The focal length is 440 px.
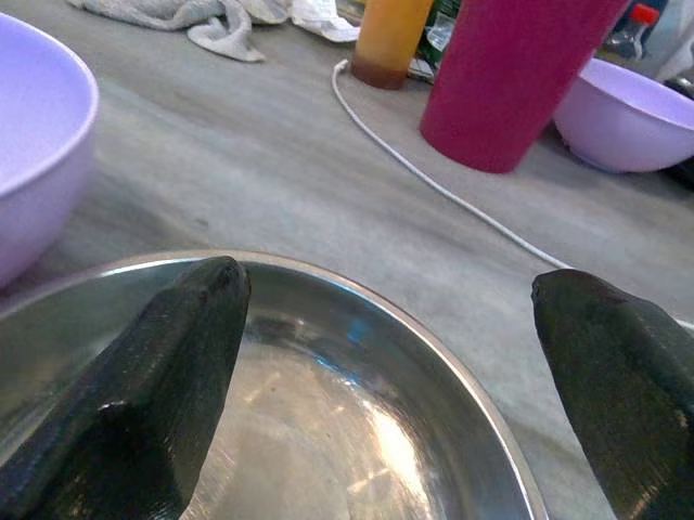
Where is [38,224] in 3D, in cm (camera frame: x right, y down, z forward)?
(-8.1, -0.7, 11.4)

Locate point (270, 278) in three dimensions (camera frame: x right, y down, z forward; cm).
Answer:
(-2.7, 0.9, 15.3)

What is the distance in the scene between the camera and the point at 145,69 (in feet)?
0.963

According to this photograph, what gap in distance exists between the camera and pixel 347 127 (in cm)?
31.4

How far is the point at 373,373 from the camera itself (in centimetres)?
15.0

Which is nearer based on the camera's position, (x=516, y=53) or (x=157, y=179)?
(x=157, y=179)

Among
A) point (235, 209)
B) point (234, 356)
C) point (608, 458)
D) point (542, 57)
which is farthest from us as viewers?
point (542, 57)

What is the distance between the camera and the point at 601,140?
0.361 metres

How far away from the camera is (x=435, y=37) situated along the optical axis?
1.504ft

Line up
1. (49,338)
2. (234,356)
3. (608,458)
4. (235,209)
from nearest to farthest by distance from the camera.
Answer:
(608,458), (234,356), (49,338), (235,209)

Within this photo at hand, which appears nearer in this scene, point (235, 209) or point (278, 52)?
point (235, 209)

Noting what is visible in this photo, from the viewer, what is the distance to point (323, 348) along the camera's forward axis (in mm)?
155

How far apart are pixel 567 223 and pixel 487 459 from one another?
0.222 meters

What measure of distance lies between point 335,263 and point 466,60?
0.179 metres

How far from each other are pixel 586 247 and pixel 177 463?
0.284 metres

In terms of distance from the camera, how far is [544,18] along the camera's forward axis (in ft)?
0.826

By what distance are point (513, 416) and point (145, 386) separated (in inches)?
5.82

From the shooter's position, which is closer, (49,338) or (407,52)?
(49,338)

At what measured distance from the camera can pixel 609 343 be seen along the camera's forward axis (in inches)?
2.80

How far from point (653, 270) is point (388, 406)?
9.28 inches

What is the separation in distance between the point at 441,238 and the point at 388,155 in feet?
0.283

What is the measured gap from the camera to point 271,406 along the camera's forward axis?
5.46 inches

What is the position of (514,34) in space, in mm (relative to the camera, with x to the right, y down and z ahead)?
(99, -131, 263)
